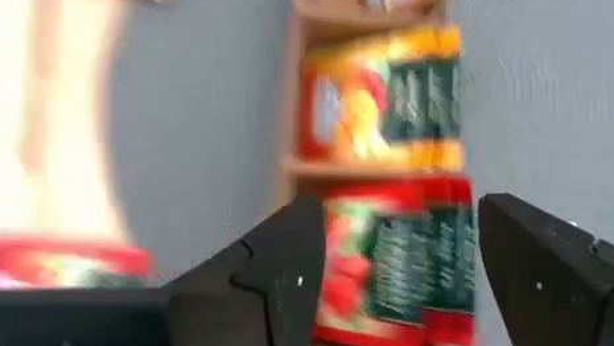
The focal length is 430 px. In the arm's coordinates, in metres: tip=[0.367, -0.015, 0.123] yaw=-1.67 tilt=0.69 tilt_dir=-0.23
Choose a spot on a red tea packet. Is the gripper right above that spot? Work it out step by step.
Red tea packet: pixel (391, 262)
Spot straight below the gripper: (368, 226)
Offset right in the image: about 0.008 m
Offset up in the image: about -0.014 m
Image right, in the arm's axes = (cos(yaw), sin(yaw)) = (cos(-1.67), sin(-1.67)) = (-0.099, -0.995)
Image up, in the arm's axes = (-sin(yaw), cos(yaw)) = (0.995, -0.099)
Move = offset right * image right + offset up * image up = 0.008 * (-0.099, -0.995) + (-0.014) * (0.995, -0.099) = (-0.015, -0.007) m
Target = tip + move = (0.367, -0.015) + (-0.015, -0.007) = (0.352, -0.022) m
Length of the move = sqrt((-0.015)^2 + (-0.007)^2) = 0.017 m
Lined up (within 0.02 m)? 0.017 < 0.02, so yes
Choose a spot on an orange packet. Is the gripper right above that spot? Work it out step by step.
Orange packet: pixel (383, 99)
Spot straight below the gripper: (368, 226)
Offset right in the image: about 0.006 m
Offset up in the image: about 0.054 m
Image right, in the arm's axes = (cos(yaw), sin(yaw)) = (cos(-1.67), sin(-1.67)) = (-0.099, -0.995)
Image up, in the arm's axes = (-sin(yaw), cos(yaw)) = (0.995, -0.099)
Move = offset right * image right + offset up * image up = 0.006 * (-0.099, -0.995) + 0.054 * (0.995, -0.099) = (0.053, -0.011) m
Target = tip + move = (0.367, -0.015) + (0.053, -0.011) = (0.420, -0.026) m
Length of the move = sqrt(0.053^2 + (-0.011)^2) = 0.054 m
Lined up (within 0.02 m)? 0.054 >= 0.02, so no
